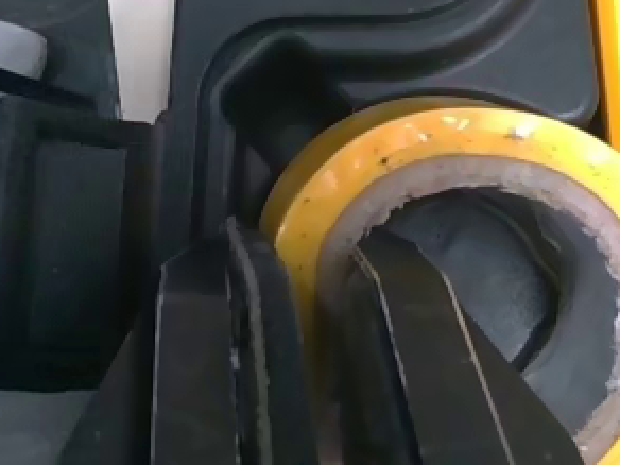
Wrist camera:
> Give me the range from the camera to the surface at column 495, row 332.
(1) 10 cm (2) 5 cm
(1) 10 cm
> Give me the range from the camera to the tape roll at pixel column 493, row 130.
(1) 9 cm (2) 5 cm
(1) 9 cm
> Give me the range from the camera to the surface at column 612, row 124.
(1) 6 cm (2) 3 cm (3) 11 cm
(3) 11 cm
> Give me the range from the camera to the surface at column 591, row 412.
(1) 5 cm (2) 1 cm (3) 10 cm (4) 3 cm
(3) 10 cm
